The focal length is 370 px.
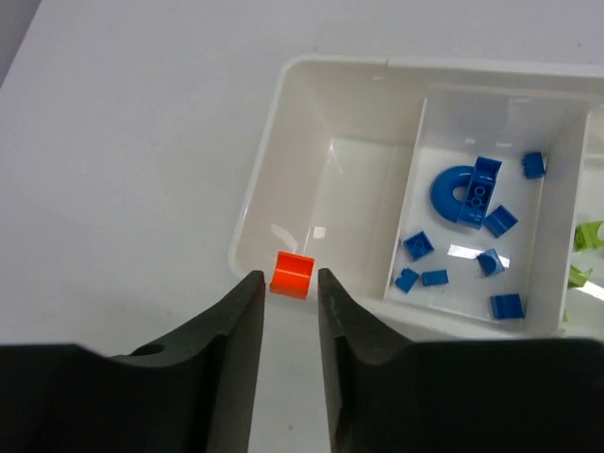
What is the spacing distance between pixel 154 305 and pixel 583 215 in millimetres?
335

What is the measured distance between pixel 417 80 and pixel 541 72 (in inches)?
2.43

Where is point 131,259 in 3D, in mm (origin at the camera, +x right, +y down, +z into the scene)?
(-158, 27, 340)

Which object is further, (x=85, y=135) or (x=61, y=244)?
(x=85, y=135)

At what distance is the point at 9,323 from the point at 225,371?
40.2 cm

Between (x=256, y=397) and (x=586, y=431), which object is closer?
(x=586, y=431)

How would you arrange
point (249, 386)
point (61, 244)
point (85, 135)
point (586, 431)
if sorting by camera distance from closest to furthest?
point (586, 431) < point (249, 386) < point (61, 244) < point (85, 135)

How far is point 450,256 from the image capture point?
0.26 m

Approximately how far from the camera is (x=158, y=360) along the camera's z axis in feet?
0.20

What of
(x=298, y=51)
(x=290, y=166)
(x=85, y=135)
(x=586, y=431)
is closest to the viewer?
(x=586, y=431)

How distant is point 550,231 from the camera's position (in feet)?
0.73

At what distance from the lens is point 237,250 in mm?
212

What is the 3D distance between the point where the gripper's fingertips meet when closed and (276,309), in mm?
153

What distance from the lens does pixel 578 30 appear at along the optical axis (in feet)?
0.92

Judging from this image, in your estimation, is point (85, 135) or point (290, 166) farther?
point (85, 135)

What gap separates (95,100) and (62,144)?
59 millimetres

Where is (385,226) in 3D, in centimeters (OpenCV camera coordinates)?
(6.1, -0.2, 28.1)

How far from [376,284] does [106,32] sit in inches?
15.97

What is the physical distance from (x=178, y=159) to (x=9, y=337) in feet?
0.79

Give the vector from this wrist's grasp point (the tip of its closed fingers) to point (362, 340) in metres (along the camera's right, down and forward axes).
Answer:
(0.018, 0.004, -0.071)

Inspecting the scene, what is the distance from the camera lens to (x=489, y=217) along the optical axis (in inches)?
10.03

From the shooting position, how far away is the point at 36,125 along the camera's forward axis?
16.26 inches

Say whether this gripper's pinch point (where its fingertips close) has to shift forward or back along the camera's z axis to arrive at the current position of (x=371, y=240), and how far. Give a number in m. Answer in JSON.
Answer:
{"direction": "forward", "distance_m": 0.133}

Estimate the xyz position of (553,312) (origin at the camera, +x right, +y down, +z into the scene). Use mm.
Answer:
(130, 44, 192)

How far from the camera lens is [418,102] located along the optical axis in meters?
0.23

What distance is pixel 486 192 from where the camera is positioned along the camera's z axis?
0.827 feet

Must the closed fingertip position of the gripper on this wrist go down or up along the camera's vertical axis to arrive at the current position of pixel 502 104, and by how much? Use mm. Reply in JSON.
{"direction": "up", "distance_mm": 92}
